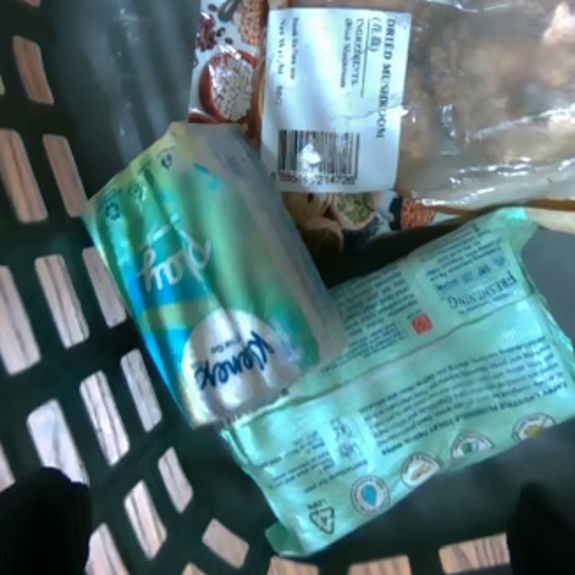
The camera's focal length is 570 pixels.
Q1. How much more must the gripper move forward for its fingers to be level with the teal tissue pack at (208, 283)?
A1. ~6.8 cm.

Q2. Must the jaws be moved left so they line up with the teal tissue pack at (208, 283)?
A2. Yep.

